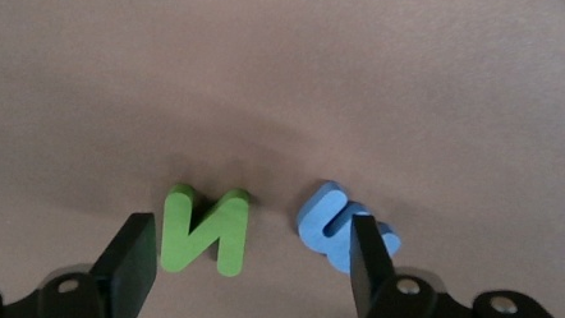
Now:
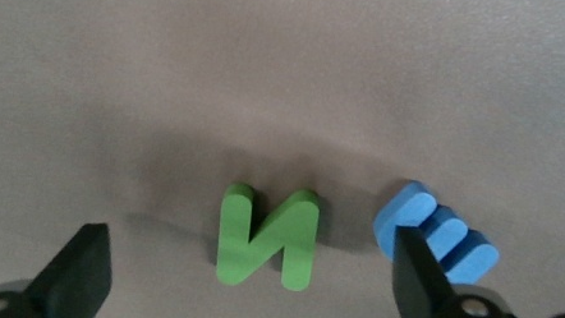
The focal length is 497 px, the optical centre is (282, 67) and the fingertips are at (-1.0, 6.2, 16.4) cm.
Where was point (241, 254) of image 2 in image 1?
[182, 245]
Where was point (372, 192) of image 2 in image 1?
[295, 190]
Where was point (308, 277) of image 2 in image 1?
[240, 265]
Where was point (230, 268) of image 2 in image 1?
[173, 257]
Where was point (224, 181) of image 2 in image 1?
[167, 183]
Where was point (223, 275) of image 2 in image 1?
[166, 263]
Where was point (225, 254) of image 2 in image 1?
[168, 245]
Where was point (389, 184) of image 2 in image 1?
[309, 183]
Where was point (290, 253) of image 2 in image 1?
[225, 243]
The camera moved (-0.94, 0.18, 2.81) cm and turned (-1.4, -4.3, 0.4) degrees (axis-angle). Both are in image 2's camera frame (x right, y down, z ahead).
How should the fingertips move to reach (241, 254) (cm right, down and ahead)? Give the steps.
In image 1: (182, 245)
Lens distortion: small
With the camera's turn undone = (182, 245) rotated by (1.4, 4.3, -0.4) degrees = (222, 230)
Shift in y = 230 − 254 = -24 px
Pixels from centre = 230 − 67 = 163 px
Depth = (focal length × move down − pixels from centre × move ahead) ÷ shift = (497 × 0.18 − 163 × 2.81) ÷ (-24) = (89.46 − 458.03) ÷ (-24) = -368.57 ÷ (-24) = 15.4 cm
Right of the camera = (x − centre x) × depth ÷ focal length = (241 − 282) × 15.4 ÷ 497 = -1.3 cm
Down from the camera = (y − centre y) × depth ÷ focal length = (254 − 67) × 15.4 ÷ 497 = 5.8 cm
Offset = (right, down, depth) − fingertips = (-1.3, 5.8, 15.4) − (-1.0, 6.2, 16.4) = (-0.3, -0.4, -1.0) cm
If I closed now, would that point be between the fingertips? yes
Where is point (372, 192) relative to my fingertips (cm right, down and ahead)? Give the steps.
In image 1: (295, 190)
Lens distortion: small
With the camera's turn undone = (295, 190) rotated by (1.4, 4.3, -0.4) degrees = (333, 178)
Shift in x = 333 − 372 = -39 px
Pixels from centre = 333 − 282 = 51 px
Depth = (focal length × move right − pixels from centre × move ahead) ÷ shift = (497 × (-0.94) − 51 × 2.81) ÷ (-39) = (-467.18 − 143.31) ÷ (-39) = -610.49 ÷ (-39) = 15.7 cm
Right of the camera = (x − centre x) × depth ÷ focal length = (372 − 282) × 15.7 ÷ 497 = 2.8 cm
Down from the camera = (y − centre y) × depth ÷ focal length = (192 − 67) × 15.7 ÷ 497 = 3.9 cm
Offset = (right, down, depth) − fingertips = (2.8, 3.9, 15.7) − (-1.0, 6.2, 16.4) = (3.8, -2.3, -0.7) cm
If I closed now, would that point be between the fingertips? no
